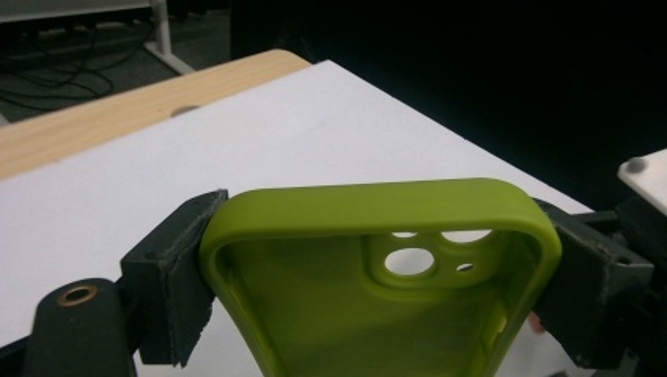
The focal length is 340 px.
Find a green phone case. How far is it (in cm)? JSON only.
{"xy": [339, 318], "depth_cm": 9.7}
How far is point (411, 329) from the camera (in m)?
0.10
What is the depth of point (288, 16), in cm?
146.2
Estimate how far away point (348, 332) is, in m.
0.10
